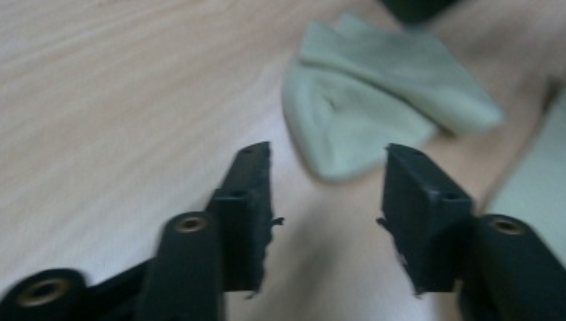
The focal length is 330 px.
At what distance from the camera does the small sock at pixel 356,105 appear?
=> Approximately 15.7 cm.
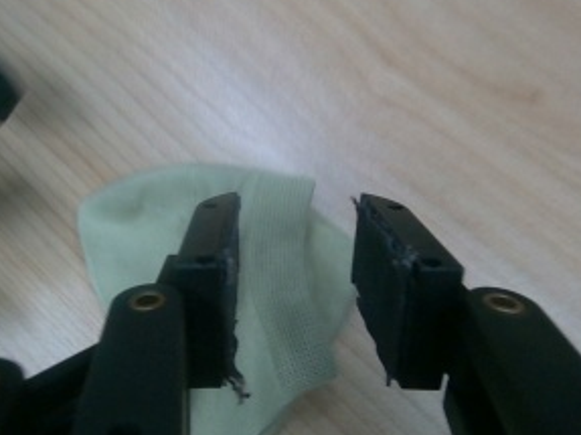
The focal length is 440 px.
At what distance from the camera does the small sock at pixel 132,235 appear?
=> Approximately 14.6 cm.
